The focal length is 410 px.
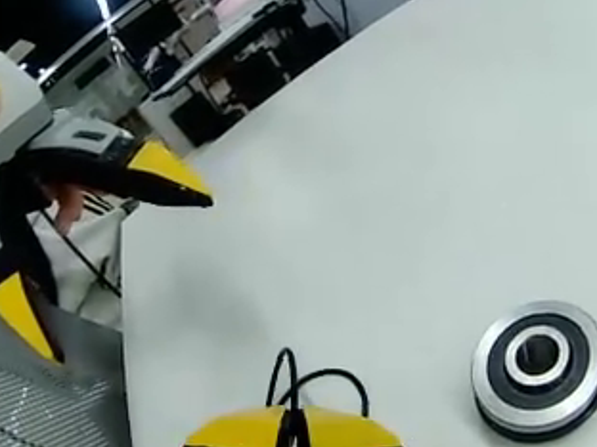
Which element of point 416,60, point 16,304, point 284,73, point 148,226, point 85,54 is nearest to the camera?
point 16,304

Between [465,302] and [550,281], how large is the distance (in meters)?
0.035

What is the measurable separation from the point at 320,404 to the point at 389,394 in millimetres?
30

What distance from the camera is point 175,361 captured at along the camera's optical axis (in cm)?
22.6

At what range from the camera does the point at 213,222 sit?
1.146ft

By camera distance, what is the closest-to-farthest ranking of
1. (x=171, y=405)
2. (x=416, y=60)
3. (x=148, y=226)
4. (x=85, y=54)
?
(x=171, y=405) → (x=416, y=60) → (x=148, y=226) → (x=85, y=54)

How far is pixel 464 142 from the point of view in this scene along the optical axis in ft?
0.755

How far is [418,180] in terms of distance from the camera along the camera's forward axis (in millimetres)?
228

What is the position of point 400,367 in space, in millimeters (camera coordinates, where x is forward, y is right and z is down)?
(144, 39, 55)

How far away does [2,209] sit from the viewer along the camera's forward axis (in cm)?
17.9

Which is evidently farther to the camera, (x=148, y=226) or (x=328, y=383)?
(x=148, y=226)

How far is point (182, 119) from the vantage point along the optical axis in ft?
10.561

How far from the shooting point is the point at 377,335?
0.163 meters

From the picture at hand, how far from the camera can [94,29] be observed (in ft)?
12.764

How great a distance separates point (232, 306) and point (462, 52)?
0.301 meters

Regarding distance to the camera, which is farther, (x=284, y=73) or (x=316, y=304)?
(x=284, y=73)

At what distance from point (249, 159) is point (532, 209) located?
313 mm

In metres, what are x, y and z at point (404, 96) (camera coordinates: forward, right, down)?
(0.328, 0.092, -0.109)

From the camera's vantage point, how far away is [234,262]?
0.903ft

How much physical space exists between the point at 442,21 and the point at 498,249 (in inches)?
15.08

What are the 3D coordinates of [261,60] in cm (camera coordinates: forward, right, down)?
(313.0, -29.8, -134.5)

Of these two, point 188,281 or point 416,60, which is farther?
point 416,60

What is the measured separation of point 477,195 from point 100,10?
509.1 centimetres
